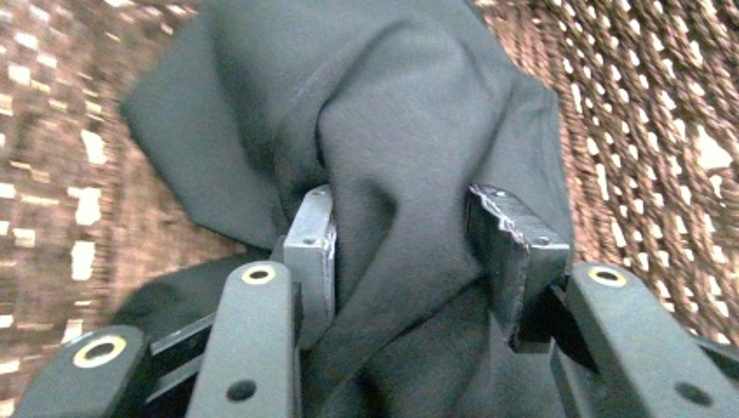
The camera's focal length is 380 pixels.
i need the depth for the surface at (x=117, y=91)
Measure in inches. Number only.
7.0
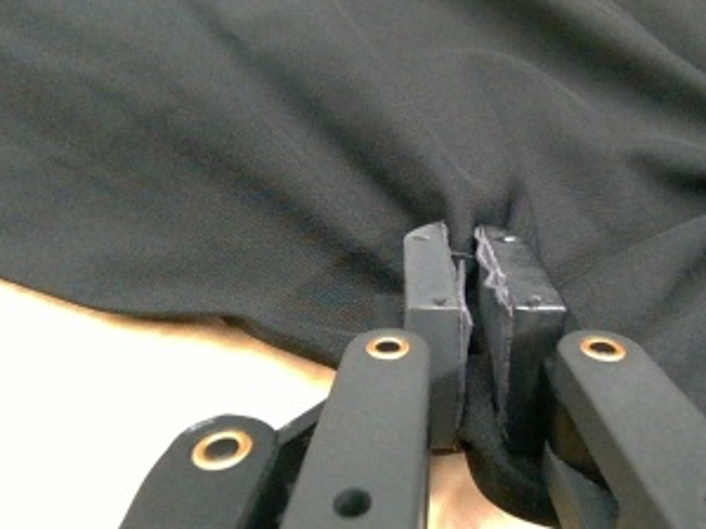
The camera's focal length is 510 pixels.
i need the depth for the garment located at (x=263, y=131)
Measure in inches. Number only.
5.7
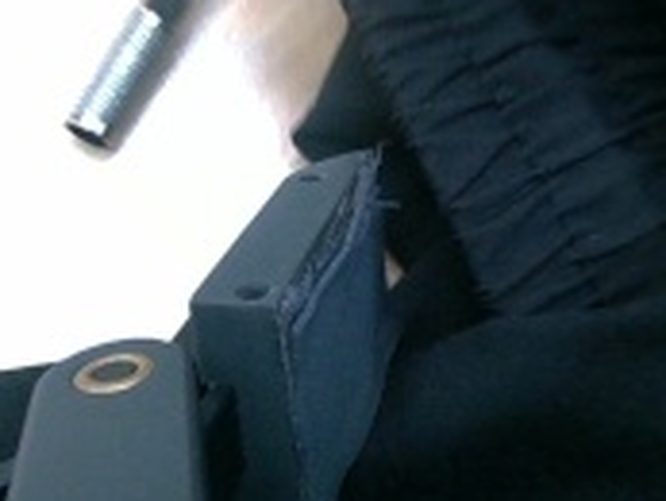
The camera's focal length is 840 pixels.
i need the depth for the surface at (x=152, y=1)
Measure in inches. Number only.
5.4
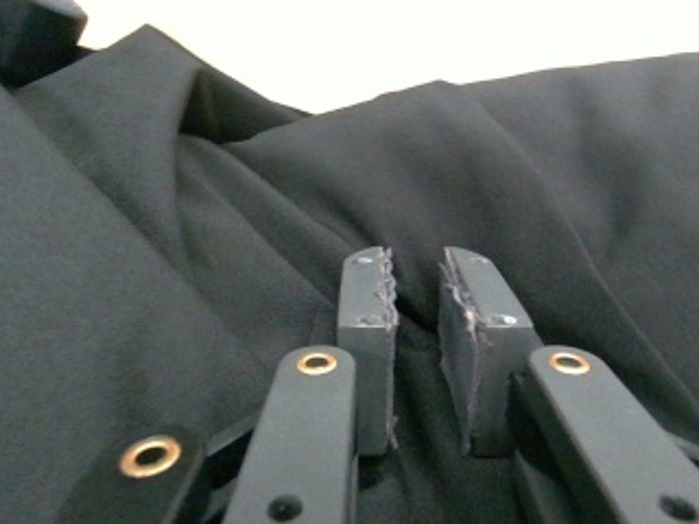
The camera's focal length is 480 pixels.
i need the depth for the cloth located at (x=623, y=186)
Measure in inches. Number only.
6.1
